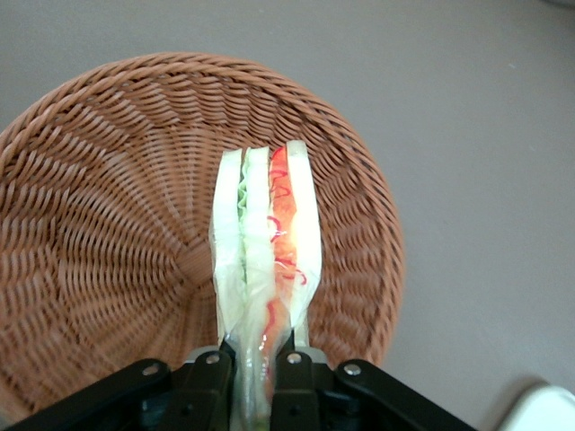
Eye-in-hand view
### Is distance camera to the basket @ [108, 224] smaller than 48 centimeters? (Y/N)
Y.

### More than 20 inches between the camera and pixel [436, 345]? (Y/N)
N.

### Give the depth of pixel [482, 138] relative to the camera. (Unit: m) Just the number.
0.322

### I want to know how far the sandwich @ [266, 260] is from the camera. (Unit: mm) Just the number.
142

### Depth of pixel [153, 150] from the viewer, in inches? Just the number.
10.4

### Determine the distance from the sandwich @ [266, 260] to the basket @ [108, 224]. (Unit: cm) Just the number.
17.7

